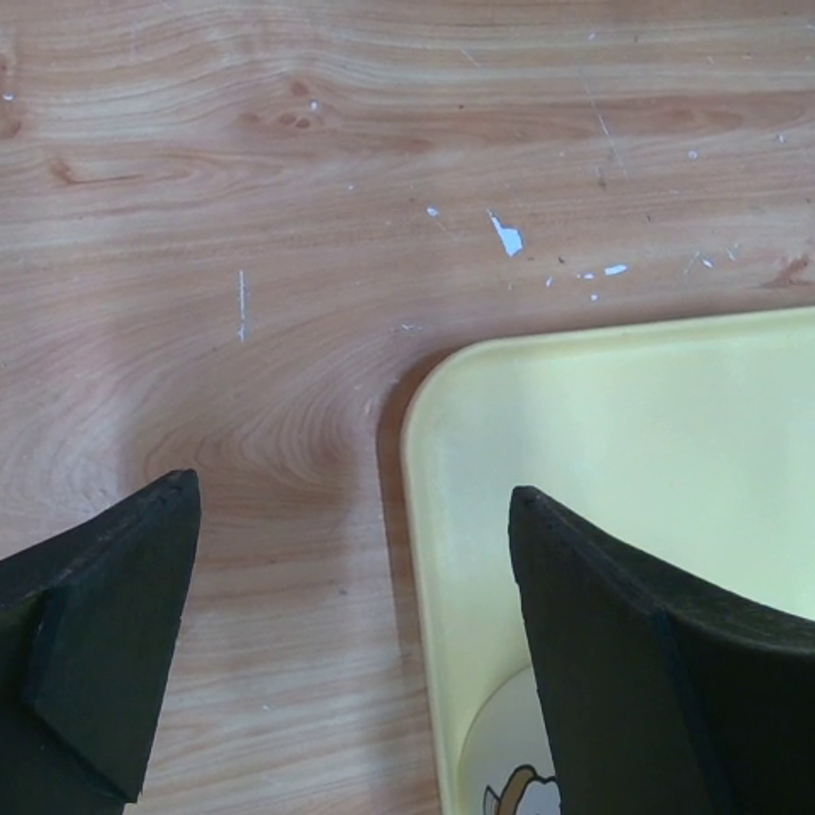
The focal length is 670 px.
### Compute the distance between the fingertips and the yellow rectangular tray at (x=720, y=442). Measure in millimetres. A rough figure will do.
162mm

